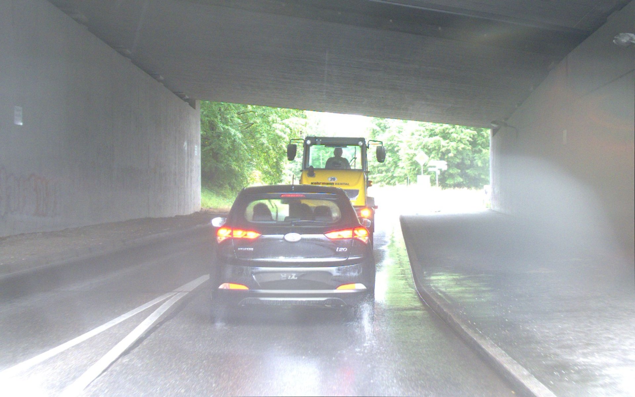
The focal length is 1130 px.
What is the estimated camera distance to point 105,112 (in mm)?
33230

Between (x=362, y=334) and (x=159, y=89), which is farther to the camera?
(x=159, y=89)

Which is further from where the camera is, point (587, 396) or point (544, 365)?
point (544, 365)

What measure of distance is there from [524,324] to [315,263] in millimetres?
2099

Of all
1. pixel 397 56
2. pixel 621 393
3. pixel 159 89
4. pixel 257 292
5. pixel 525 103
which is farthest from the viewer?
pixel 525 103

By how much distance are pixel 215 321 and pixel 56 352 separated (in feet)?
5.51

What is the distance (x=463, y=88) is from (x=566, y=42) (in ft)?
29.8

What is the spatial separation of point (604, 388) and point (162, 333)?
4.88 meters

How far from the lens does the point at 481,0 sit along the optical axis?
93.9ft

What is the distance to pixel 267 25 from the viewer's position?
33539 millimetres

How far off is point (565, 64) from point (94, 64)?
16.1m

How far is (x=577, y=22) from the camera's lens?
31.0 metres

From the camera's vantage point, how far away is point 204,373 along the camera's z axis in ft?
29.5

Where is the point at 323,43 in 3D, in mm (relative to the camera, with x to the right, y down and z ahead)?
(258, -4779, 36230)

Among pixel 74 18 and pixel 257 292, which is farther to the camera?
pixel 74 18

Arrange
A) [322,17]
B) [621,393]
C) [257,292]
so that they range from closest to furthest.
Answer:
[621,393] → [257,292] → [322,17]

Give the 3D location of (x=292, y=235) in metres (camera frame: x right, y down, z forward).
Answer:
(-0.22, 0.40, 11.08)

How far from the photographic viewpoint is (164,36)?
35745mm

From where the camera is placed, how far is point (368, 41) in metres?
35.5

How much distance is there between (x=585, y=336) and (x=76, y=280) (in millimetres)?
9528

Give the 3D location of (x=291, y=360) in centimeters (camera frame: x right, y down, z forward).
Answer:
(-23, 160, 1097)

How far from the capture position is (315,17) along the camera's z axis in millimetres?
32138

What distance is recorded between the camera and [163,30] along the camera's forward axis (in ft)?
114
